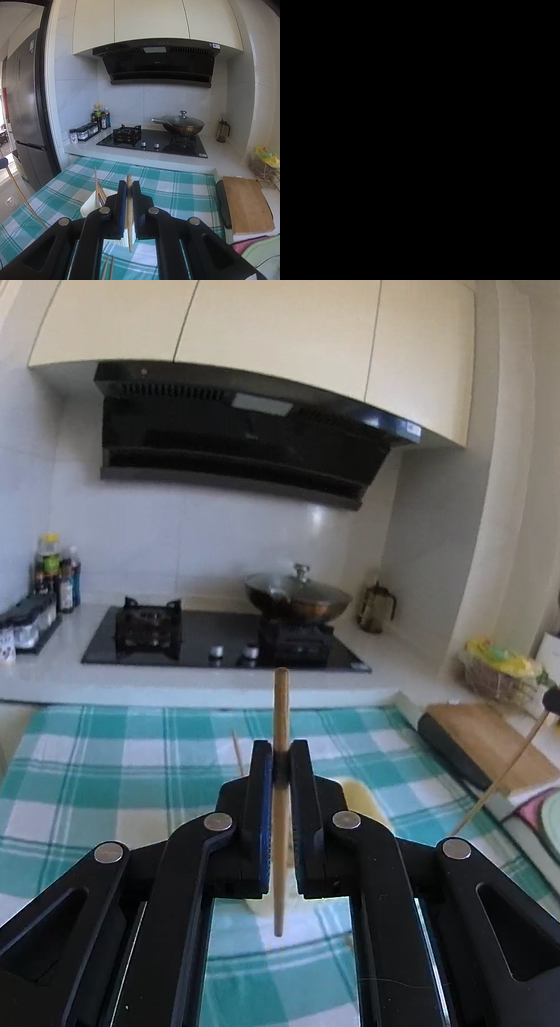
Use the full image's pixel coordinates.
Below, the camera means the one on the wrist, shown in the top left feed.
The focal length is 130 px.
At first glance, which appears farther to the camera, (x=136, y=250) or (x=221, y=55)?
(x=221, y=55)

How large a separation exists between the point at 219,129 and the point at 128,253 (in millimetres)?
1101

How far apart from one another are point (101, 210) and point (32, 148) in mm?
1344

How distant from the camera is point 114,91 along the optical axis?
1.241 meters

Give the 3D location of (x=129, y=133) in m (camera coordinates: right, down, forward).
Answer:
(-0.080, -0.045, 0.995)

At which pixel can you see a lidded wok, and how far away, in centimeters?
(182, 126), 79.1 centimeters

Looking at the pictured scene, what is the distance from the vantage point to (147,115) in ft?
4.108

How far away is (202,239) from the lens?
0.046 metres

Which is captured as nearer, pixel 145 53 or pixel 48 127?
pixel 48 127

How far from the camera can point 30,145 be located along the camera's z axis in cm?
98.6

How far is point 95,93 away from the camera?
1.235m

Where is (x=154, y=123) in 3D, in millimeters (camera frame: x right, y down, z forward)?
(137, -160, 1257)

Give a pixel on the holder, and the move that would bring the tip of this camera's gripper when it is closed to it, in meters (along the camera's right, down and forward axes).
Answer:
(90,205), offset (-0.139, 0.154, 0.218)

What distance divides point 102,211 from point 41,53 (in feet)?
3.428

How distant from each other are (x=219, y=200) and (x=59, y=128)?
3.476 feet

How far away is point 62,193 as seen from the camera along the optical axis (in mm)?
515

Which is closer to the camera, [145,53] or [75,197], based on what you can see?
[75,197]

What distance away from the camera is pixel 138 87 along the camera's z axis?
3.863 ft

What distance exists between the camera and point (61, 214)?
15.69 inches

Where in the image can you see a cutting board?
(247, 205)

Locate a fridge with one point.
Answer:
(23,120)
